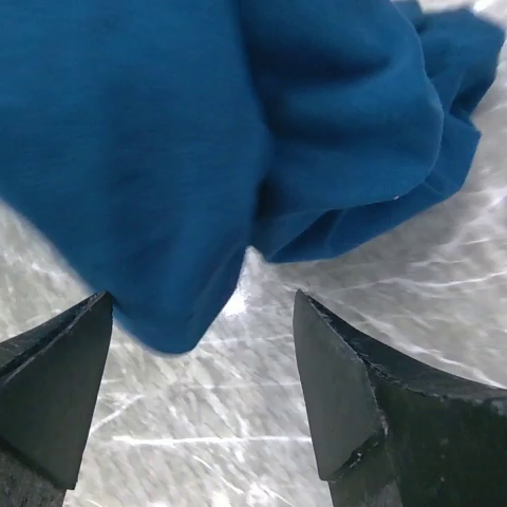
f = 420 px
(1) how far sideways is the navy cloth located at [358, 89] from the tool tip
Round it.
Solution: 2 inches to the right
